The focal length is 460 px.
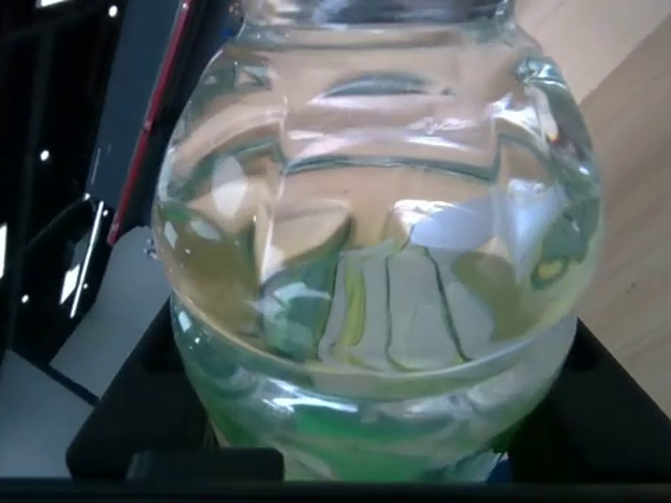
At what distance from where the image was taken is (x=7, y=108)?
8.694ft

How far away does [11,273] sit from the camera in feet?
10.832

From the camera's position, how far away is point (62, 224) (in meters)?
3.684

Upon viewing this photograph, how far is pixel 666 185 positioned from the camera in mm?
278

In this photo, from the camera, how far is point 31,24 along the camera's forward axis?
8.426 ft

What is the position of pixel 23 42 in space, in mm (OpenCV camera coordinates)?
(-1805, -1207, 2563)

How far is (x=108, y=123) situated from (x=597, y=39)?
1.989 m

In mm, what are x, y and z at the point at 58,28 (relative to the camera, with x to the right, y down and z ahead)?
(-1724, -1384, 2764)

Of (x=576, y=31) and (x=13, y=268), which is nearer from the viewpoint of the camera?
(x=576, y=31)

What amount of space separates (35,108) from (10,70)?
0.336m

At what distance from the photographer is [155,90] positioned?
1731 millimetres

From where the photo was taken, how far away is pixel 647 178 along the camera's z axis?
294 mm

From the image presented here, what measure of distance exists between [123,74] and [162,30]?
261 millimetres

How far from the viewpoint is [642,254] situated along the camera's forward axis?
26.9 centimetres

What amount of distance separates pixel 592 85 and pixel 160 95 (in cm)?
167.5

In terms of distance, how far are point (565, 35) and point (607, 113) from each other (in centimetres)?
6.9

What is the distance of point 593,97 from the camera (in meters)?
0.385

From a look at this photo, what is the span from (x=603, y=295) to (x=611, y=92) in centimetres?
18.3

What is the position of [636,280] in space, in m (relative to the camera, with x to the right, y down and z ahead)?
(0.169, 0.016, 0.263)
